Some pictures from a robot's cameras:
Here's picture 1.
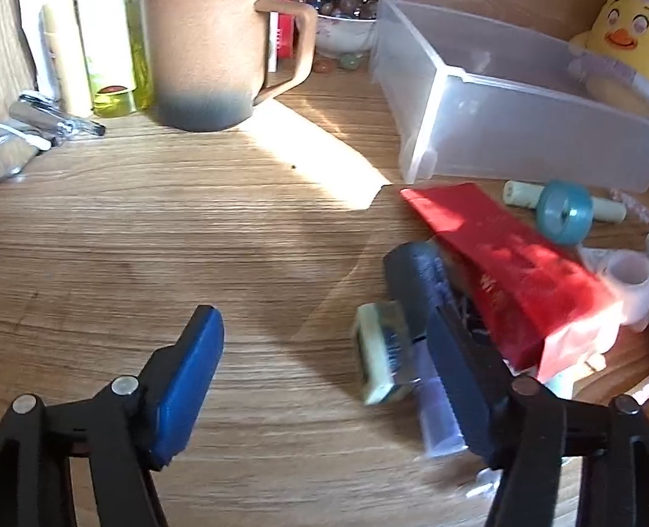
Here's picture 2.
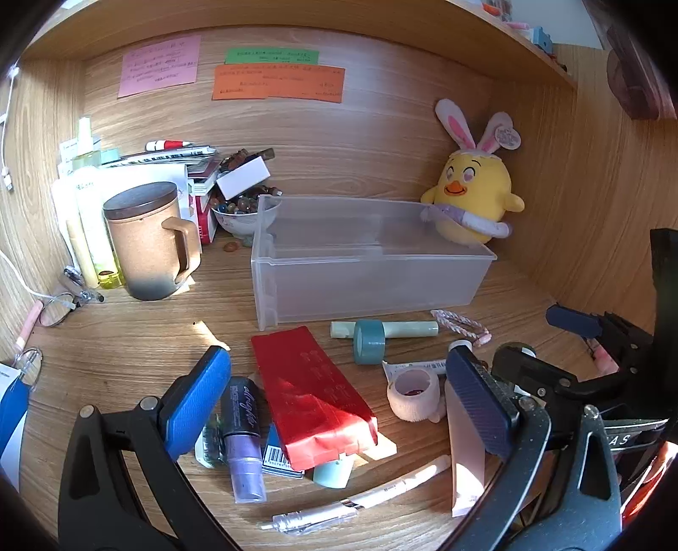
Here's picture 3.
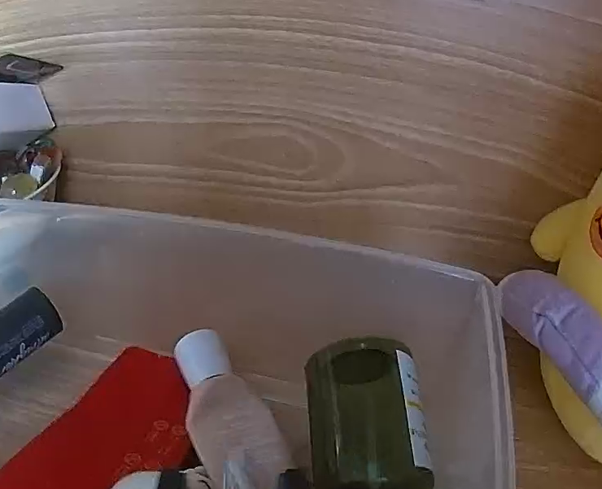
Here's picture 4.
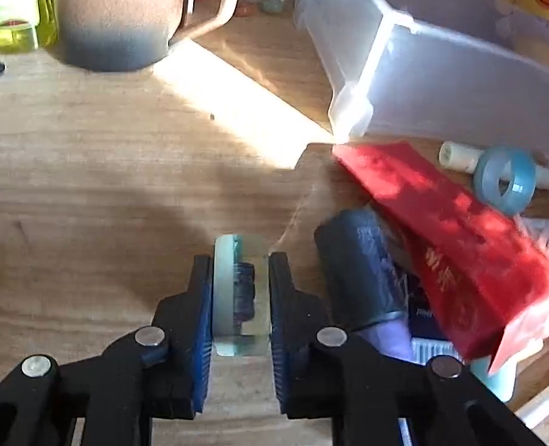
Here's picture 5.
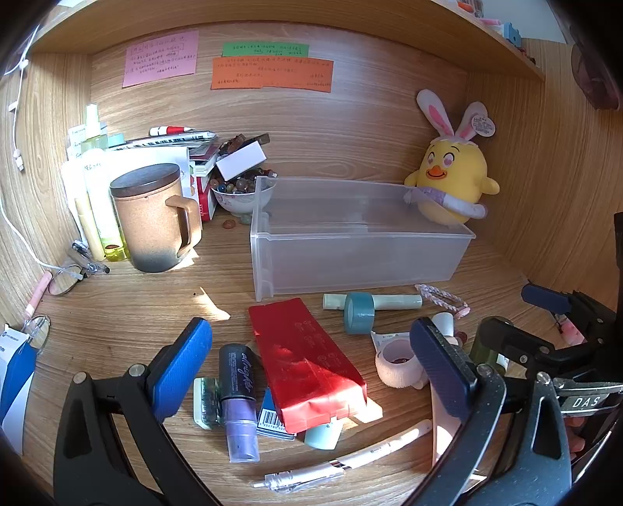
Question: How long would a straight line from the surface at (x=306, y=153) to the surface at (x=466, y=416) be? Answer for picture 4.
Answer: 15.4 centimetres

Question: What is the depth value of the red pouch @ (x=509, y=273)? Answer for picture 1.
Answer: 13.9 centimetres

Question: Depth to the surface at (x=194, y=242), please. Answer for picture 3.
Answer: 19.0 centimetres

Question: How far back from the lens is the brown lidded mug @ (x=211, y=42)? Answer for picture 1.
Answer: 18.3 centimetres

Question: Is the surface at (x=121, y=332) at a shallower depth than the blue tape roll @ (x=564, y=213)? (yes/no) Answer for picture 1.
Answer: yes

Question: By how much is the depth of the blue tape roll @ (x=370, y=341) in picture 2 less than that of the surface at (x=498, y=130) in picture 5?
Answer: 12.0 centimetres

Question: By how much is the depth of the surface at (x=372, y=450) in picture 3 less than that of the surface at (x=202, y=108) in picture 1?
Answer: 7.1 centimetres

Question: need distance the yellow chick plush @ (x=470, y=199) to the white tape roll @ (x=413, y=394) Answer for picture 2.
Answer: 33.2 centimetres

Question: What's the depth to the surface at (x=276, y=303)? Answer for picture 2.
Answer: 22.8 centimetres

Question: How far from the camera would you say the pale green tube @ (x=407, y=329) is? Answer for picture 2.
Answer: 24.1 centimetres

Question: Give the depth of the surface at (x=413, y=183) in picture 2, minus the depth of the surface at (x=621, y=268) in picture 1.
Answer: 32.4 centimetres

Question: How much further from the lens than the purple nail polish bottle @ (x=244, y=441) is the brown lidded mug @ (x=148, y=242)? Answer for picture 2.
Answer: 7.7 centimetres

